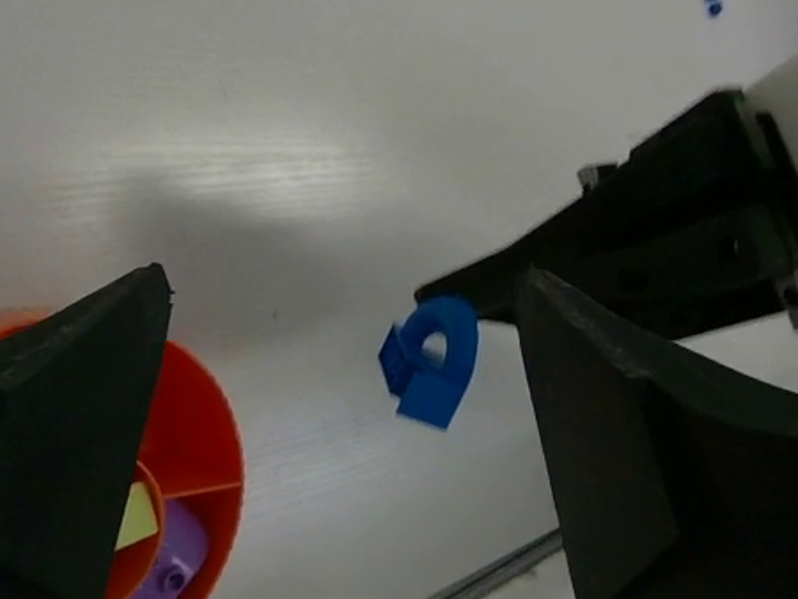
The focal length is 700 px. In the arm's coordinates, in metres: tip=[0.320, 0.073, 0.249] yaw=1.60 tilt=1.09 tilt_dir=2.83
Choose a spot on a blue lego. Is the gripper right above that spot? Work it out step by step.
Blue lego: pixel (428, 385)
Where the gripper would land: (98, 287)
Gap right in the picture ≈ 0.068 m
Gap up in the picture ≈ -0.033 m
Picture right, in the arm's axes = (cos(yaw), sin(yaw)) = (cos(1.60), sin(1.60)) = (-0.029, 1.000)
Picture up, in the arm's axes = (-sin(yaw), cos(yaw)) = (-1.000, -0.029)
Move = gap right × picture right + gap up × picture up = 0.068 × (-0.029, 1.000) + (-0.033) × (-1.000, -0.029) = (0.031, 0.069) m
New position = tip + move = (0.320, 0.073) + (0.031, 0.069) = (0.351, 0.142) m
Length of the move = √(0.031² + 0.069²) = 0.076 m
Lined up (within 0.02 m)? 0.076 ≥ 0.02, so no
